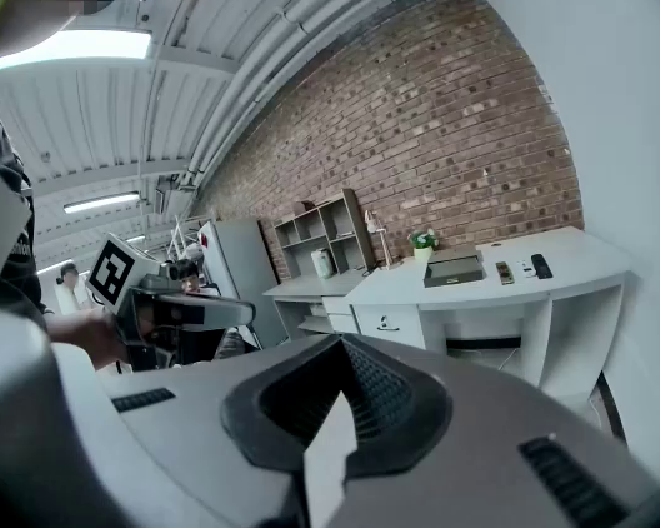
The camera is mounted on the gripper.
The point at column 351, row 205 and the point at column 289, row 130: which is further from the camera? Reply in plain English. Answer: The more distant is the point at column 289, row 130.
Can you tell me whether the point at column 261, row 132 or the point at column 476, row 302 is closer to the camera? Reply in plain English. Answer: The point at column 476, row 302 is closest.
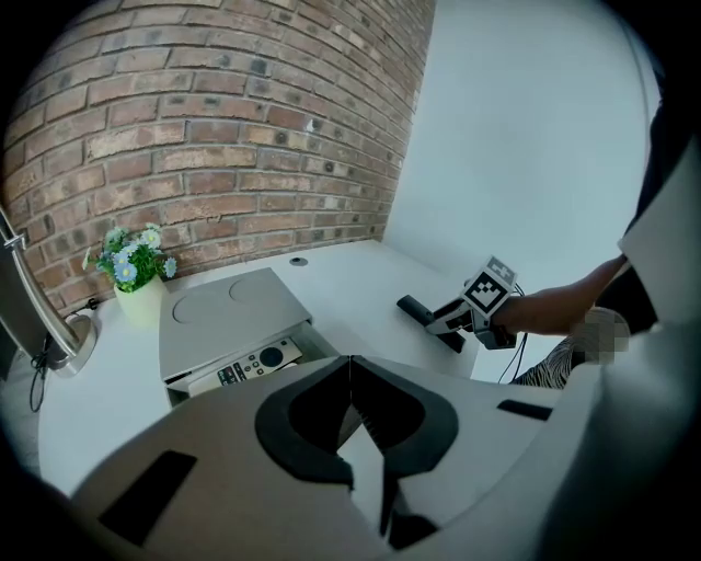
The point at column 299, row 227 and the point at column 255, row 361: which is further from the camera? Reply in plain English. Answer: The more distant is the point at column 299, row 227.
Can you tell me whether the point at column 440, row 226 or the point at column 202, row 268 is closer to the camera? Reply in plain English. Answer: The point at column 202, row 268 is closest.
